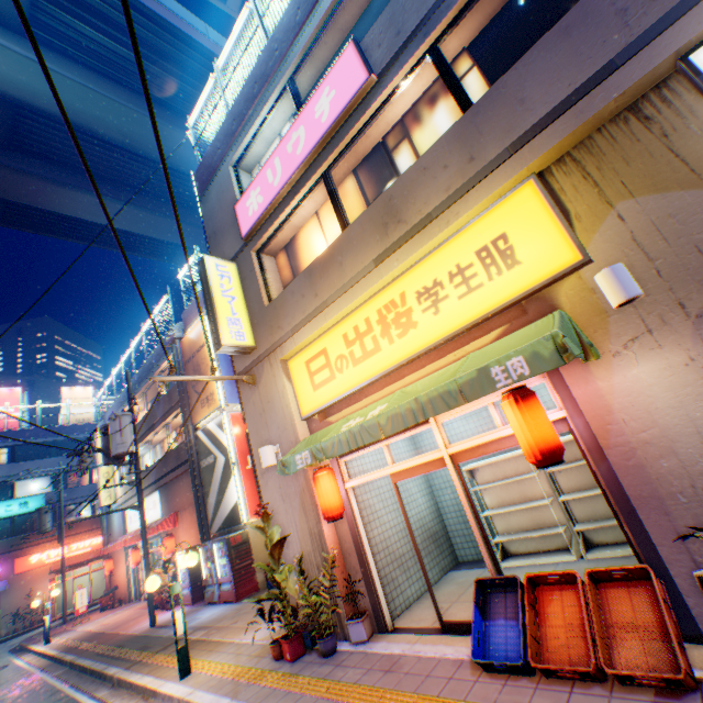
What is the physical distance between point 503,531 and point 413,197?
697 centimetres

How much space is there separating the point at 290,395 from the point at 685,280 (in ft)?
21.1

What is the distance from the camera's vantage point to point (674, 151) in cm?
376

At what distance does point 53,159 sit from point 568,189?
29.1 metres

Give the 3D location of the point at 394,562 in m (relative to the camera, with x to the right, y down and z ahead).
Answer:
(0.86, 4.19, 6.97)

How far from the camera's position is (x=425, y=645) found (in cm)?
513

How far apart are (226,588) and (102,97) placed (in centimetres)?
2391

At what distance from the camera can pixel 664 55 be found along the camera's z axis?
3.64 metres

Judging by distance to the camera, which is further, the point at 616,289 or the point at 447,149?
the point at 447,149

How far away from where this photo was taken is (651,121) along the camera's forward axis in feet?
12.8

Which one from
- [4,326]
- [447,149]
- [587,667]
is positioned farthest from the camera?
[4,326]

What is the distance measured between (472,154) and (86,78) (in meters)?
22.8

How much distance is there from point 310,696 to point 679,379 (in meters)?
6.06

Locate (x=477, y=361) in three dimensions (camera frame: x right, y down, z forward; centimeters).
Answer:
(161, 13, 450)

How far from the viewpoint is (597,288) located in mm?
4168

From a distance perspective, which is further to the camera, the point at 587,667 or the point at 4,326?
the point at 4,326

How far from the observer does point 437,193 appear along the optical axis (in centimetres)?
535

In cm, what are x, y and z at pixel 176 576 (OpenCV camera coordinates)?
(-762, 978, 1530)

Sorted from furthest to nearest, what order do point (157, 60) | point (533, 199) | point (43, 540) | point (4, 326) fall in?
point (4, 326)
point (43, 540)
point (157, 60)
point (533, 199)

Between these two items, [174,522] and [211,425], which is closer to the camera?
[211,425]

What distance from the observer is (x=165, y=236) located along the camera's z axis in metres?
27.8

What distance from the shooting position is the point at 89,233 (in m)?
27.4

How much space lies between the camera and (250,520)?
13.2 m
